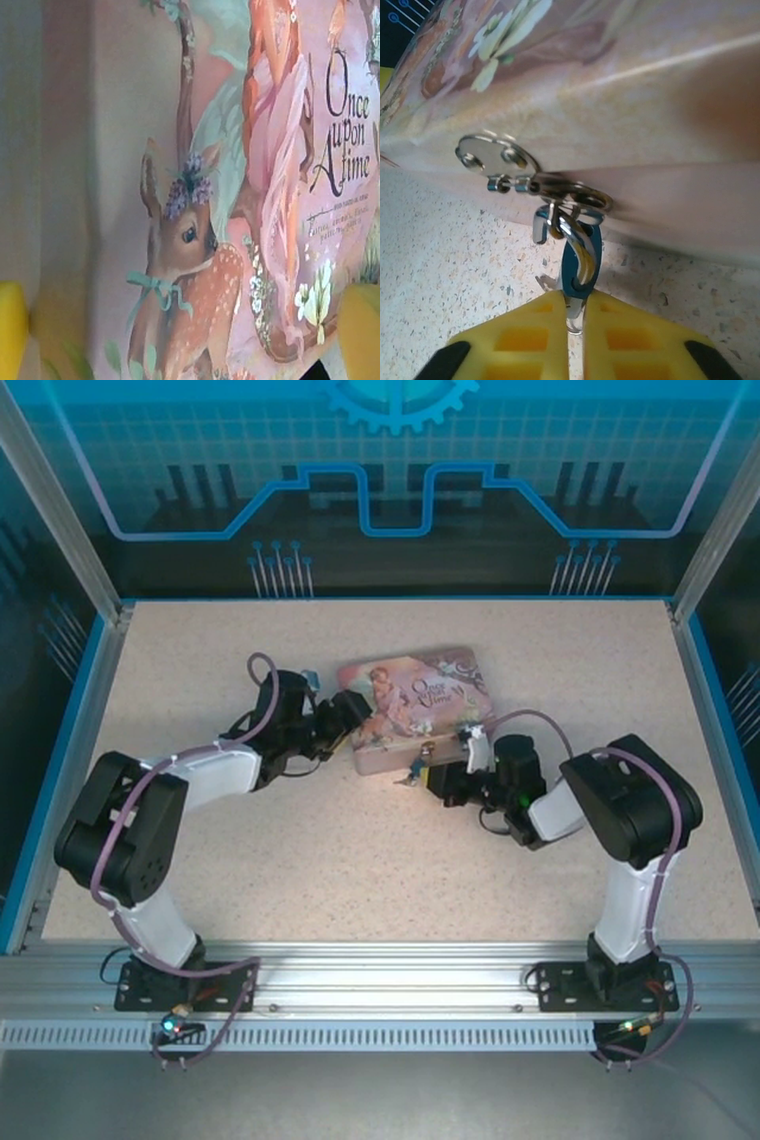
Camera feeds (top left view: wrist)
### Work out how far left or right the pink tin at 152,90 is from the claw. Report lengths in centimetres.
Left by 0.6 cm.

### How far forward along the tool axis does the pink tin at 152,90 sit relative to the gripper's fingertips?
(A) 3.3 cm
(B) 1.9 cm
B

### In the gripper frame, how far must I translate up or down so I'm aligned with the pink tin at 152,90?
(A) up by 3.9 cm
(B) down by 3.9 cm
A

